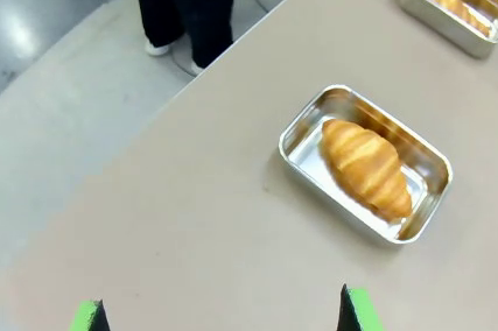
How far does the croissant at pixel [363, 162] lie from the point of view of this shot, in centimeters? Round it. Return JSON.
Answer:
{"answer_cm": 46}
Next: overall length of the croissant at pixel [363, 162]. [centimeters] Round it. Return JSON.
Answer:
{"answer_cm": 13}
